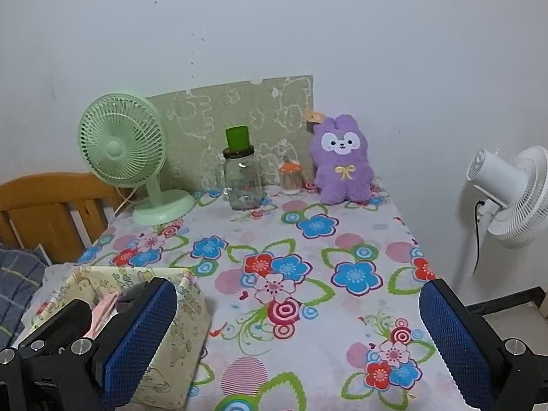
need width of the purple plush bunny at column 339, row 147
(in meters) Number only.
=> 0.119
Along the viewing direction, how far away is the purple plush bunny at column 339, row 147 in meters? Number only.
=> 0.690
